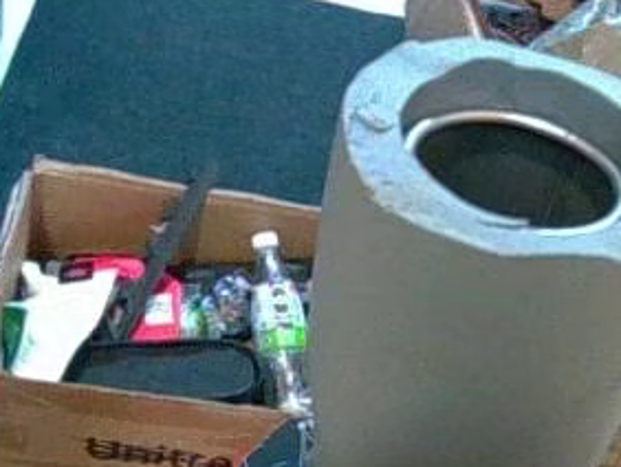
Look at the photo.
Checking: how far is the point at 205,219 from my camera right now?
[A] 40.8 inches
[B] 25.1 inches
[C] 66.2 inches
[A]
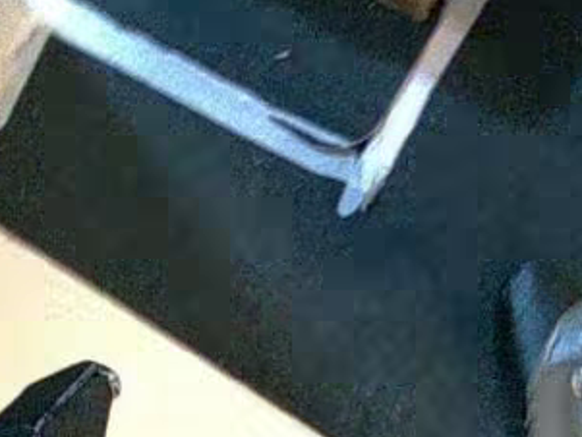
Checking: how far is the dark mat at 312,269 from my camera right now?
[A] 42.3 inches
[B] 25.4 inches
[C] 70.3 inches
[B]
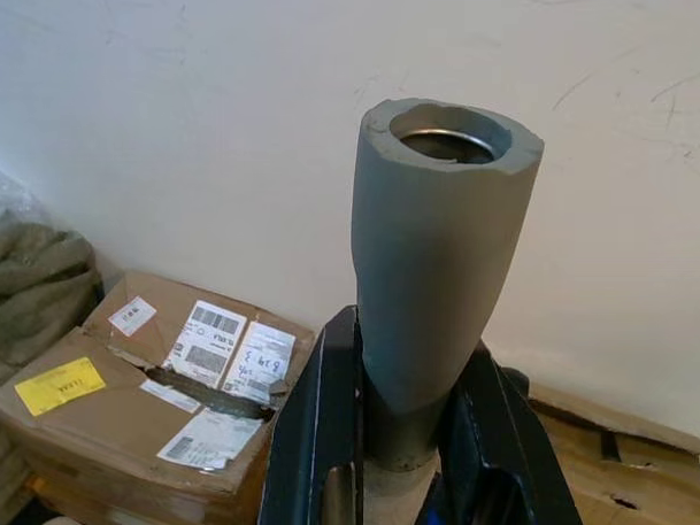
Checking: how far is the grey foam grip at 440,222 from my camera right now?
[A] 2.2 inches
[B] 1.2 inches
[A]
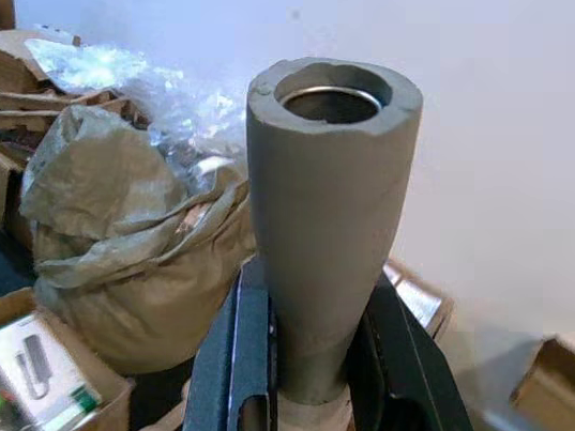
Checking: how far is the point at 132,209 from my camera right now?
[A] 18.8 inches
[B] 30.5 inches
[B]
